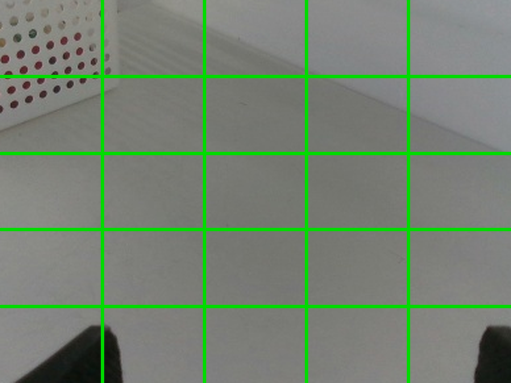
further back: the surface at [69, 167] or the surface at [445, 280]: the surface at [69, 167]
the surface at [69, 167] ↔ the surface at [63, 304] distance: 6.7 inches
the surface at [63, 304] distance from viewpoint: 16.9 inches
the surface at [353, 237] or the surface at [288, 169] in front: the surface at [353, 237]
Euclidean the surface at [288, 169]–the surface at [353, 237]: 4.3 inches
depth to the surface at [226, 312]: 16.8 inches
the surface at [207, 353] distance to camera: 15.7 inches
